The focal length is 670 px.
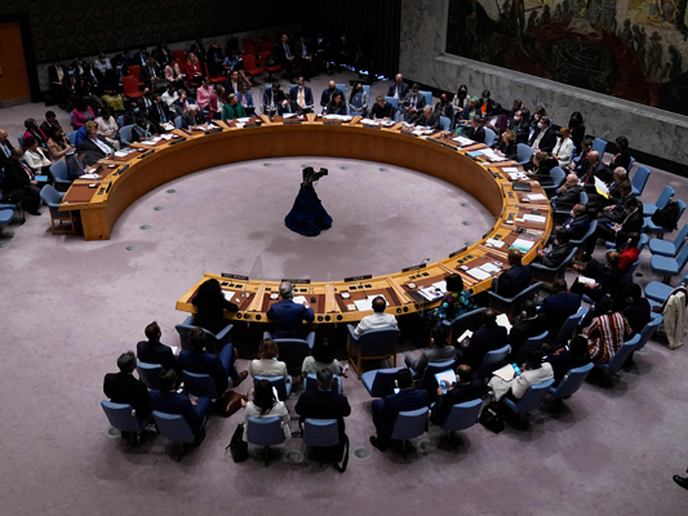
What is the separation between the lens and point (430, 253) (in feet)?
34.3

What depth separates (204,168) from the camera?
13505 millimetres

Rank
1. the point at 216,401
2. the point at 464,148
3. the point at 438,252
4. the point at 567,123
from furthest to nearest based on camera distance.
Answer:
the point at 567,123
the point at 464,148
the point at 438,252
the point at 216,401

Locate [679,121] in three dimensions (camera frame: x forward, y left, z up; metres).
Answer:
(13.15, -6.44, 2.62)

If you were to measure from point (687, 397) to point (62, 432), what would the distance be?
673 centimetres

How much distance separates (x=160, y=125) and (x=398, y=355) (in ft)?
25.8

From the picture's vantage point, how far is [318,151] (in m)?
14.2

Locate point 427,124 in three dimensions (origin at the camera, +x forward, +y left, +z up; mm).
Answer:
(13834, -1710, 2729)

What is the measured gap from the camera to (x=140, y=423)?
6459 millimetres

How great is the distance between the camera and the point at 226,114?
1421 cm

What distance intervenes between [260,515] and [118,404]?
5.49 feet

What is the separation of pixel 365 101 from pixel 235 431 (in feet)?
33.4

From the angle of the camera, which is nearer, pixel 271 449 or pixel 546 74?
pixel 271 449

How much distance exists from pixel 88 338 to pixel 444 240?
5.58m

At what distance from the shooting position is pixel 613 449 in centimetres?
683

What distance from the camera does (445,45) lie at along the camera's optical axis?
58.0 ft

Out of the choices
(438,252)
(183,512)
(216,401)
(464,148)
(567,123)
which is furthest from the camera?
(567,123)

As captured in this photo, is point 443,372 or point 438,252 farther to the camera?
point 438,252

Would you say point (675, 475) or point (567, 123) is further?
point (567, 123)

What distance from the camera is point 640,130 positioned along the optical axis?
13.7m

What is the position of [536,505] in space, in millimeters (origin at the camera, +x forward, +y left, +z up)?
(6180, -1745, -2245)

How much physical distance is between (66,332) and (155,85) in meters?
11.4

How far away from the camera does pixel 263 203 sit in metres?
12.1
